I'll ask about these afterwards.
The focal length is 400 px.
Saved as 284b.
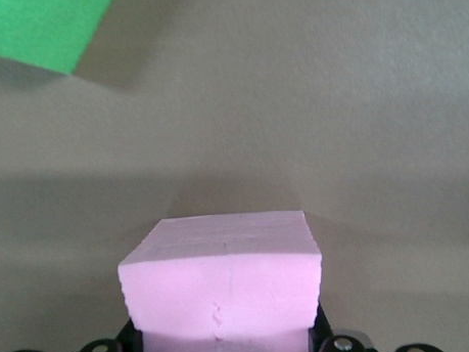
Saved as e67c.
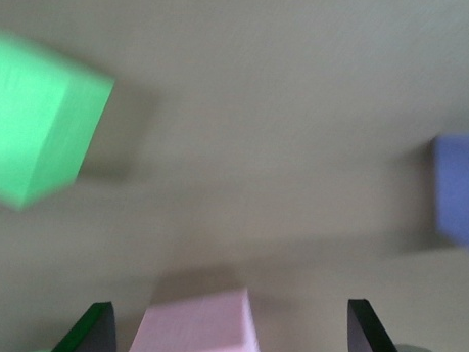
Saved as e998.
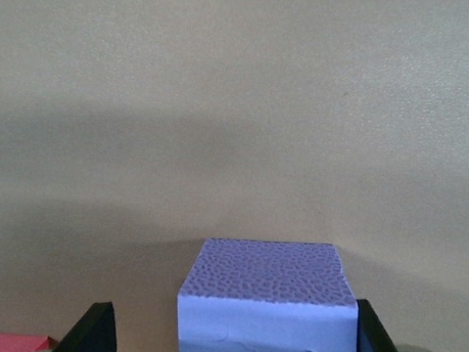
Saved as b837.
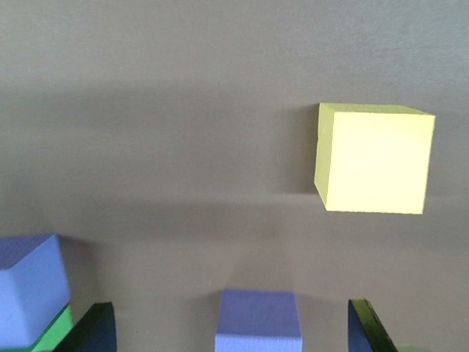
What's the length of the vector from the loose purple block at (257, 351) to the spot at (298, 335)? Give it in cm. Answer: About 3.1 cm
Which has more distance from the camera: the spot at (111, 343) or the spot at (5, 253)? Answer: The spot at (5, 253)
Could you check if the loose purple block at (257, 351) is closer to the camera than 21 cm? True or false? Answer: False
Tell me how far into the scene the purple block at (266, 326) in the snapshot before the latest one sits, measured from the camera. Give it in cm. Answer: About 13.0 cm
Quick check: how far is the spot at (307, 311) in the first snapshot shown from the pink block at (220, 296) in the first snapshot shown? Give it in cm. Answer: About 2.8 cm
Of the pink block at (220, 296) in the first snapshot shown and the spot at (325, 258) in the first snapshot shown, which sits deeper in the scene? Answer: The spot at (325, 258) in the first snapshot shown
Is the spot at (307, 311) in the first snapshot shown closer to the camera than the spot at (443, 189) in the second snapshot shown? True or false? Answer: True
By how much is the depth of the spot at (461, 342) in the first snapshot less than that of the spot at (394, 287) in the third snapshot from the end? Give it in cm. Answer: 7.3 cm
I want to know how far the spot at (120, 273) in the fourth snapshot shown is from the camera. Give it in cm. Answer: About 33.4 cm
